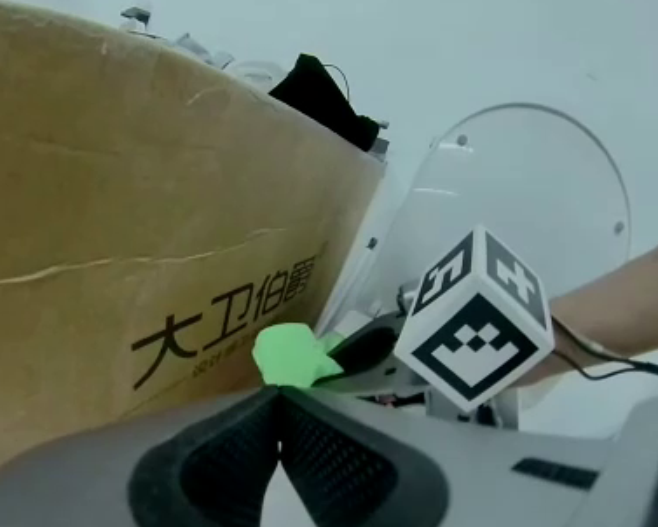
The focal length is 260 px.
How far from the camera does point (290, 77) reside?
253 millimetres

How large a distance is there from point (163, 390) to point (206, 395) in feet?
0.354

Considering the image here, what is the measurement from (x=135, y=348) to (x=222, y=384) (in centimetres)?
21.4

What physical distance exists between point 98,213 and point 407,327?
0.189 meters

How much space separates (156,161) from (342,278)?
614mm

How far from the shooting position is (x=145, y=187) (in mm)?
122

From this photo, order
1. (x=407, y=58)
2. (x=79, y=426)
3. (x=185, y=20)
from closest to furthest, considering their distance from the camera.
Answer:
(x=79, y=426), (x=407, y=58), (x=185, y=20)

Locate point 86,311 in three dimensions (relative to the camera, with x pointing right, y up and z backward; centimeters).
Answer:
(-14.8, -3.2, -11.9)

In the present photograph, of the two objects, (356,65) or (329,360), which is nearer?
(329,360)

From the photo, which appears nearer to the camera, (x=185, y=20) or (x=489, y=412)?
(x=489, y=412)

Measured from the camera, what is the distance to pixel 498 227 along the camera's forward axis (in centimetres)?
36.5

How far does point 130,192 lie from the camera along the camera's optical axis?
4.52 inches

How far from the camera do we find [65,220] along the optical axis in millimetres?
87

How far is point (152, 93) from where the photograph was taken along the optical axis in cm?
9.5

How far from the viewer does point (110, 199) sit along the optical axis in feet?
0.348

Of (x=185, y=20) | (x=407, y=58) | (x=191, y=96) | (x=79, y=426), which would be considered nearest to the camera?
(x=191, y=96)

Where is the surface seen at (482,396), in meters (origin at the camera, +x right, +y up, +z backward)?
(0.093, -0.077, -0.142)

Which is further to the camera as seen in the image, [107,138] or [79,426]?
[79,426]

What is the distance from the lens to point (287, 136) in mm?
216

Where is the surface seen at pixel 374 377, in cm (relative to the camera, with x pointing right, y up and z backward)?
(3.6, -8.6, -19.4)

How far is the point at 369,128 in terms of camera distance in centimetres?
39.4

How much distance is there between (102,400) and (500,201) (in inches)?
20.51

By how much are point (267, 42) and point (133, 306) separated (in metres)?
0.885
